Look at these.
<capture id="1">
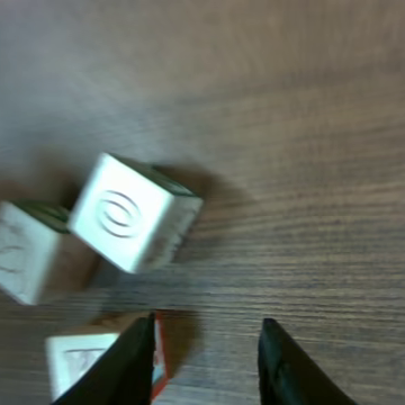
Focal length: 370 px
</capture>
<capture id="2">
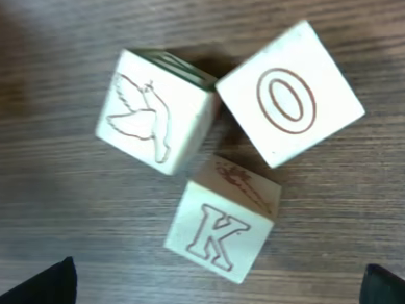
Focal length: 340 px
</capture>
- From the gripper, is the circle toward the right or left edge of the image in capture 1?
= left
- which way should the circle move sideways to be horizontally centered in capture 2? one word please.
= left
